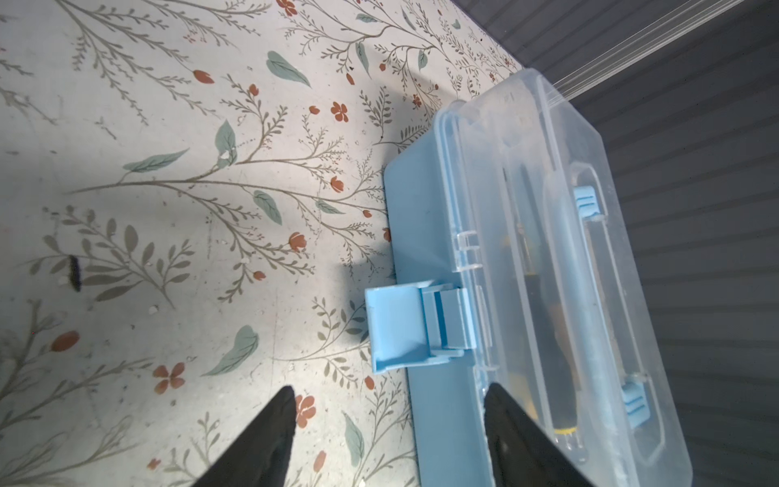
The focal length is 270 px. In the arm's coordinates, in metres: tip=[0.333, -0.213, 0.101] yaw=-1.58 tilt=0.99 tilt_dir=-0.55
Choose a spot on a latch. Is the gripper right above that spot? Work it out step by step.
Latch: at (396, 324)
Where the gripper would land: (293, 380)
Gap right in the image ≈ 0.047 m
Gap up in the image ≈ 0.028 m
Image right, in the arm's axes = (cos(yaw), sin(yaw)) = (cos(-1.58), sin(-1.58)) = (-0.009, -1.000)
Image up, in the arm's axes = (-sin(yaw), cos(yaw)) = (1.000, -0.009)
Move = gap right * image right + gap up * image up = 0.047 * (-0.009, -1.000) + 0.028 * (1.000, -0.009) = (0.028, -0.047) m
Goal = tip + move = (0.333, -0.213) + (0.028, -0.047) = (0.361, -0.260) m
Length of the move = sqrt(0.028^2 + (-0.047)^2) = 0.055 m
Lined up (within 0.02 m)? 0.055 >= 0.02, so no
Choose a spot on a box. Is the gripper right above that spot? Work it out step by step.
Box: at (422, 210)
Where the gripper would land: (293, 380)
Gap right in the image ≈ 0.066 m
Gap up in the image ≈ 0.103 m
Image right, in the arm's axes = (cos(yaw), sin(yaw)) = (cos(-1.58), sin(-1.58)) = (-0.009, -1.000)
Image up, in the arm's axes = (-sin(yaw), cos(yaw)) = (1.000, -0.009)
Move = gap right * image right + gap up * image up = 0.066 * (-0.009, -1.000) + 0.103 * (1.000, -0.009) = (0.102, -0.067) m
Goal = tip + move = (0.333, -0.213) + (0.102, -0.067) = (0.435, -0.280) m
Length of the move = sqrt(0.102^2 + (-0.067)^2) = 0.122 m
Lined up (within 0.02 m)? 0.122 >= 0.02, so no
